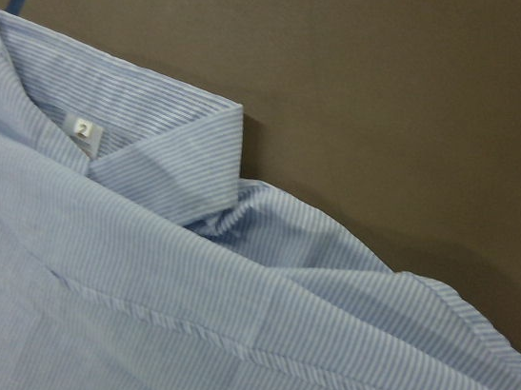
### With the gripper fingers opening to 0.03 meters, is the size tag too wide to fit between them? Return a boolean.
false

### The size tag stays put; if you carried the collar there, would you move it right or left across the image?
left

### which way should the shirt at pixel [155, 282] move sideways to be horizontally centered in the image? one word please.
right

